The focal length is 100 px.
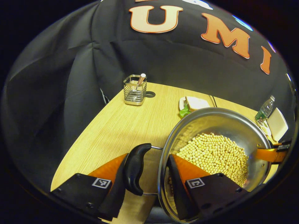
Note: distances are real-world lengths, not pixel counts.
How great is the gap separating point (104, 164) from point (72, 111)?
21.36 inches

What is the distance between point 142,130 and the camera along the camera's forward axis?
27.7 cm

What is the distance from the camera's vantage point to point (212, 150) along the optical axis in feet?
0.591

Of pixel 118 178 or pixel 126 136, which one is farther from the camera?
pixel 126 136

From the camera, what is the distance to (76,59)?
356 millimetres

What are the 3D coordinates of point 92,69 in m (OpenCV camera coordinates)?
(-0.358, -0.307, 0.489)

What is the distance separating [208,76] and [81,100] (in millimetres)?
792

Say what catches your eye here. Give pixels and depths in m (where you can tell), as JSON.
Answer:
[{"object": "black side handle", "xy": [136, 169], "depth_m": 0.103}, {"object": "wire holder", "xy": [135, 90]}, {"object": "sandwich plate", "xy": [195, 103], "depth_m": 0.341}, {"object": "steel pot", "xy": [216, 121], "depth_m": 0.202}]

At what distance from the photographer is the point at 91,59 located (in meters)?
0.444

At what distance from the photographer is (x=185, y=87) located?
564 mm

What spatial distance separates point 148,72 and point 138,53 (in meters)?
0.156

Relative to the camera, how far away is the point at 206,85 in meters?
0.515

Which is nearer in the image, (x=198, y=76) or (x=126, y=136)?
(x=126, y=136)

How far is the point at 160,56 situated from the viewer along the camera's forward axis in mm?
482

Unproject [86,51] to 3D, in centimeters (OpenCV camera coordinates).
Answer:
(-37.4, -41.1, 38.4)

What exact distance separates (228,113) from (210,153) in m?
0.115

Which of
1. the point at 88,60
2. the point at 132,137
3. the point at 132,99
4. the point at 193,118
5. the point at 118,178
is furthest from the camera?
the point at 88,60

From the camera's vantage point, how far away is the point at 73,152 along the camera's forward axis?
18.2 centimetres
